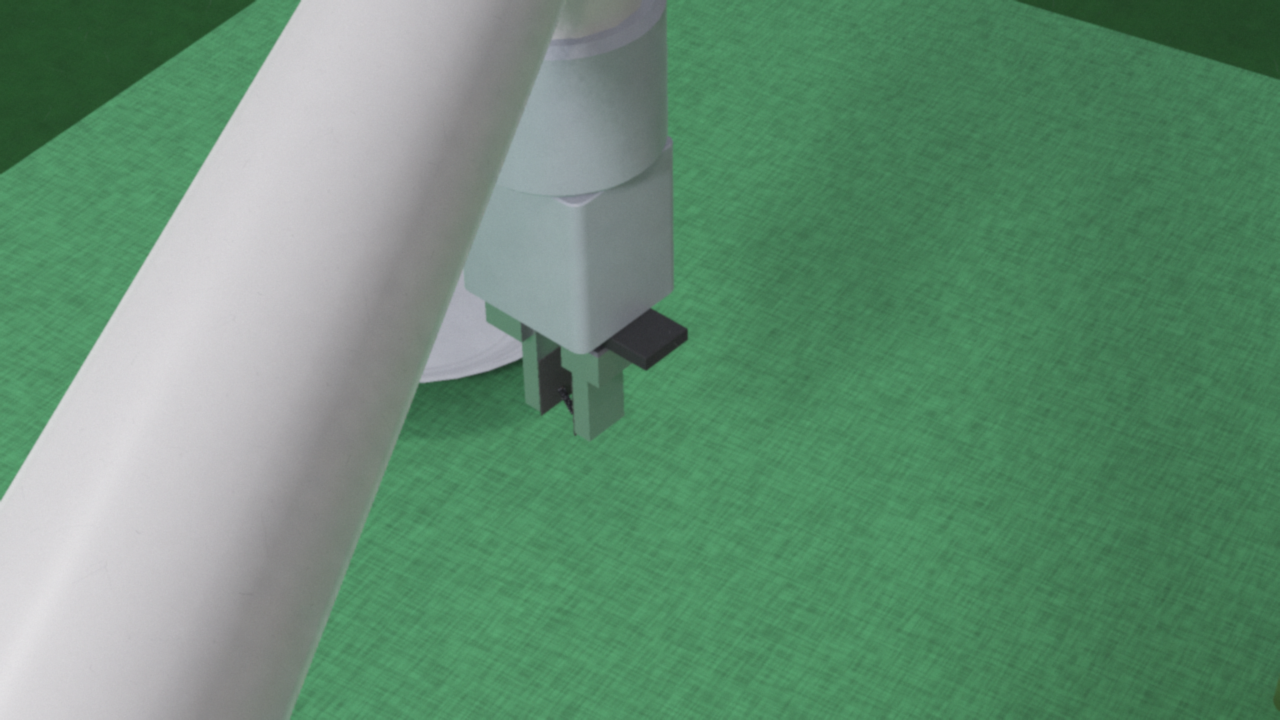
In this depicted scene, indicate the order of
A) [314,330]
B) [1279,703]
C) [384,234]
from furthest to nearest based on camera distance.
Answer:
[1279,703] → [384,234] → [314,330]

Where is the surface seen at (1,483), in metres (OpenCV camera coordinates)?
(-0.278, 0.054, 1.046)

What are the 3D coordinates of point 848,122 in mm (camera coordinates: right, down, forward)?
(112, -128, 1289)

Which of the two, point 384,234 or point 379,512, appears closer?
point 384,234

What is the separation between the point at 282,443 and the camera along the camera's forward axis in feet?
1.271

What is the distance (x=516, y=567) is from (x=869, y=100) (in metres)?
0.413

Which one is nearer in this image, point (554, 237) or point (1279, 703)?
point (554, 237)

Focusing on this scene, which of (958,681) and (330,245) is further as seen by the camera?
(958,681)

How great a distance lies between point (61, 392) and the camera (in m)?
1.096

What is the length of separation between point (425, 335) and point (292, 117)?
53mm

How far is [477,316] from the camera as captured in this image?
114.1 centimetres

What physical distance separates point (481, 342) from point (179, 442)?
75.0 centimetres

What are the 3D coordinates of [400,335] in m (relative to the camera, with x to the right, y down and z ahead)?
(-0.043, -0.004, 0.436)

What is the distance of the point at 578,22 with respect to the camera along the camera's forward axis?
28.28 inches

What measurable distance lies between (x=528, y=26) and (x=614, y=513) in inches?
20.31

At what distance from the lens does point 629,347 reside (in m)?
0.796

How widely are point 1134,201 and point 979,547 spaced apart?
286mm

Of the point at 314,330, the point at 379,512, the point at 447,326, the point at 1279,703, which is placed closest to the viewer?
the point at 314,330

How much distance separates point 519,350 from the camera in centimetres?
109.3

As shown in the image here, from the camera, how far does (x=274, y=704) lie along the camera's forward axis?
1.187 feet

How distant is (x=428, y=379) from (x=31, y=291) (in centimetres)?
22.0

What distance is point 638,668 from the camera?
0.967 metres

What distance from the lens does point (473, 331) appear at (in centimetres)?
113.2
